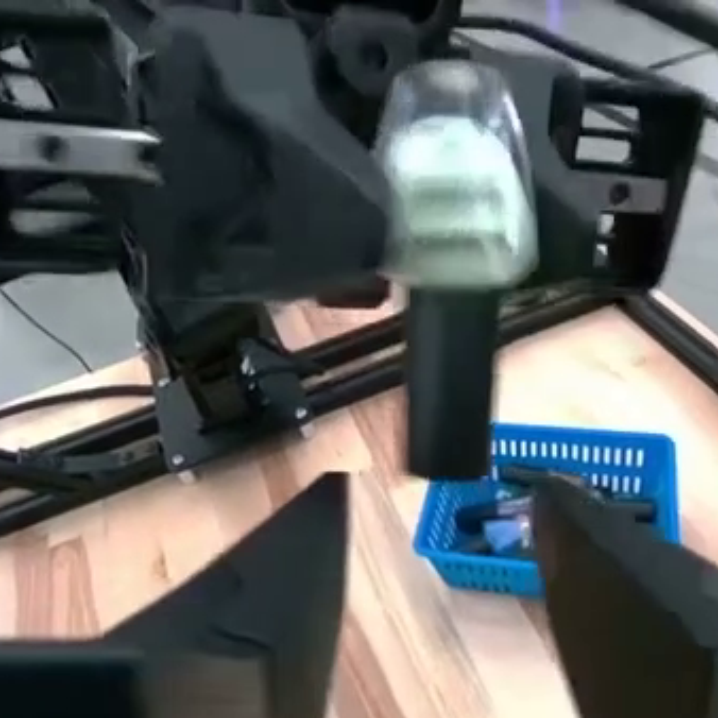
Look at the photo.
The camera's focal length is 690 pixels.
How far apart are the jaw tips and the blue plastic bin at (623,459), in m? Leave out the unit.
0.39
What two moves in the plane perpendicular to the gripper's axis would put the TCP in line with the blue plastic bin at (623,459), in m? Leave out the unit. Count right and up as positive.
(0.15, -0.16)
